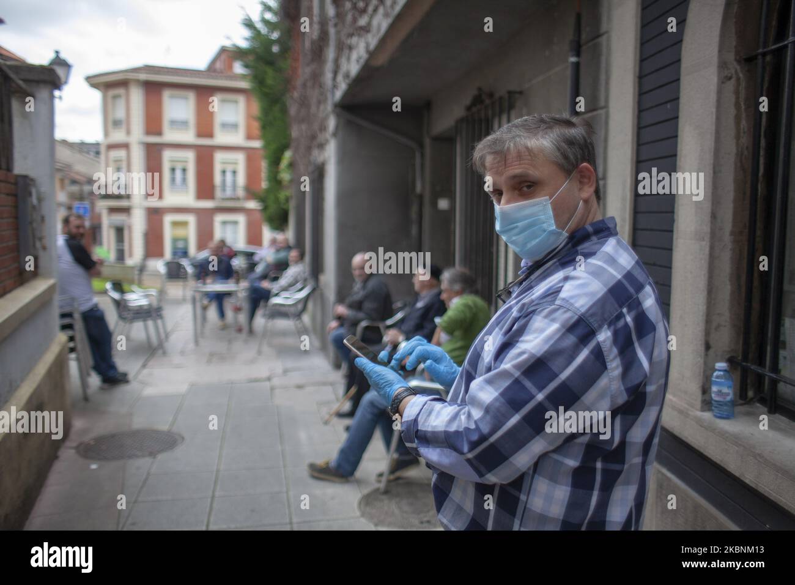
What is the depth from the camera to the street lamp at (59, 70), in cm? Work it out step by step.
Edges: (54, 52), (69, 80)
Physical span parallel to the image plane ≈ 34.8 cm
Apparent span = √((69 - 54)² + (80 - 52)²) = 32 px
Focal length ≈ 630 px
Distance = focal length · physical span / apparent span = 630 · 34.8 / 32 = 685.1 cm
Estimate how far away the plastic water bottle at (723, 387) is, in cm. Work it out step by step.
Edges: (722, 361), (722, 419)
Physical span parallel to the image plane ≈ 22.8 cm
Apparent span = 419 - 361 = 58 px
Distance = focal length · physical span / apparent span = 630 · 22.8 / 58 = 247.7 cm
